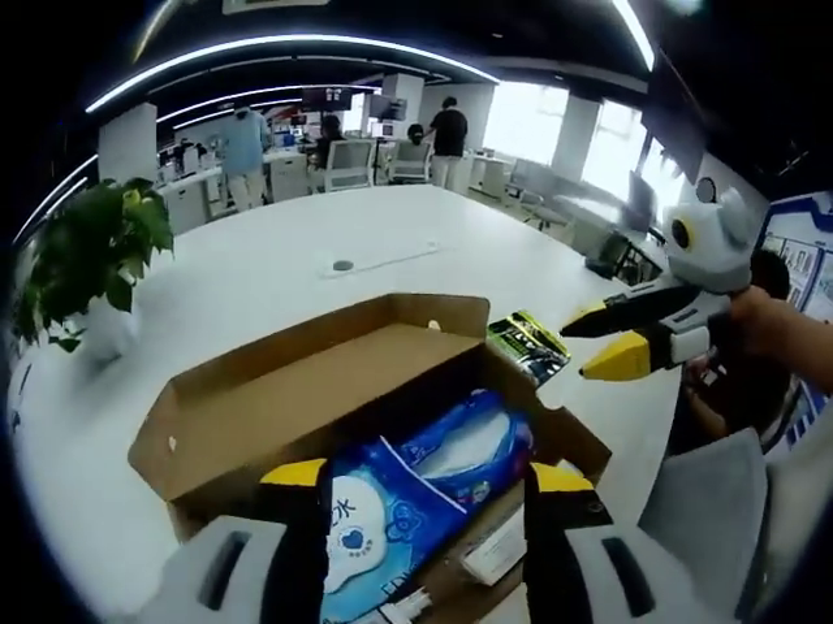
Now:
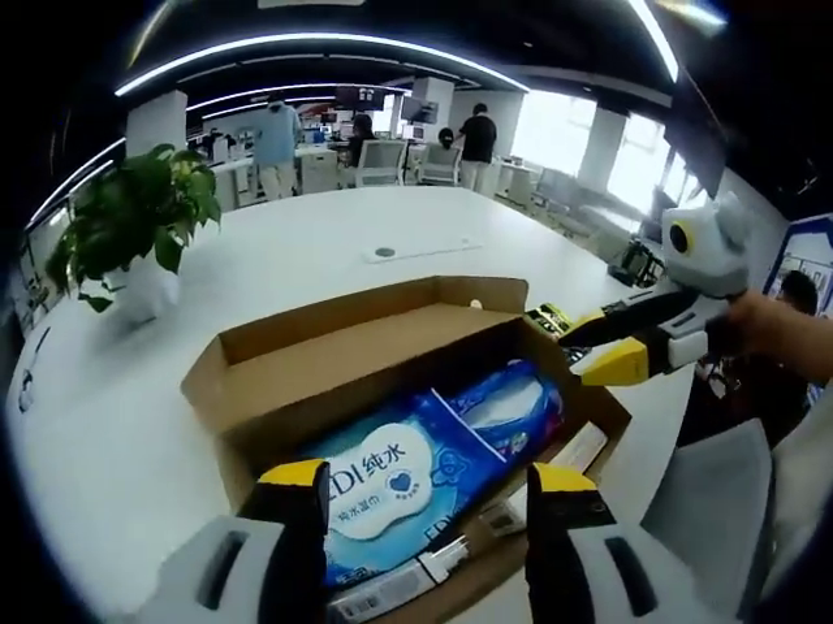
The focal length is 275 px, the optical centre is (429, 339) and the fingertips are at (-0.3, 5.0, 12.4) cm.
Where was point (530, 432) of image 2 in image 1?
[492, 480]
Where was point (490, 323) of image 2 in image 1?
[447, 355]
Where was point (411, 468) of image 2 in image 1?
[363, 525]
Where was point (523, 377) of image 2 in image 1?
[488, 410]
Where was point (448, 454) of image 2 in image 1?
[402, 506]
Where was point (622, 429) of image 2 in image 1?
[601, 468]
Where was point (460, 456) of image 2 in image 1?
[414, 510]
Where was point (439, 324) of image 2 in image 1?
[389, 357]
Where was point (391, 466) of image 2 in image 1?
[342, 522]
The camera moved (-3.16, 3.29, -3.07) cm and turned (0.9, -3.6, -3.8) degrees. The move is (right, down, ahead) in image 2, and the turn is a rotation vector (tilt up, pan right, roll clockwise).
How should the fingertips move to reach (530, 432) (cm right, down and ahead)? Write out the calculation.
Match in image 1: (492, 480)
Lens distortion: too large to triangulate
Estimated depth: about 20.7 cm
Right of the camera: about 8.3 cm
Down from the camera: about 7.7 cm
Offset = (right, down, depth) - fingertips = (8.3, 7.7, 20.7) - (-0.3, 5.0, 12.4) = (8.6, 2.7, 8.3) cm
Between the fingers? no
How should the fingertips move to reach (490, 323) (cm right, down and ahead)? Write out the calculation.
Match in image 1: (447, 355)
Lens distortion: small
Corrected for the turn = (447, 355) rotated by (-0.9, 3.6, 3.8) degrees = (463, 361)
Shift in y = 361 - 323 = 38 px
Pixels from centre = 361 - 339 = 22 px
Depth = (focal length * move down - pixels from centre * move ahead) / shift = (275 * 3.29 - 22 * (-3.07)) / 38 = (904.75 - (-67.54)) / 38 = 972.29 / 38 = 25.6 cm
Right of the camera = (x - centre x) * depth / focal length = (490 - 429) * 25.6 / 275 = 5.7 cm
Down from the camera = (y - centre y) * depth / focal length = (323 - 339) * 25.6 / 275 = -1.5 cm
Offset = (right, down, depth) - fingertips = (5.7, -1.5, 25.6) - (-0.3, 5.0, 12.4) = (6.0, -6.5, 13.2) cm
Between the fingers? no
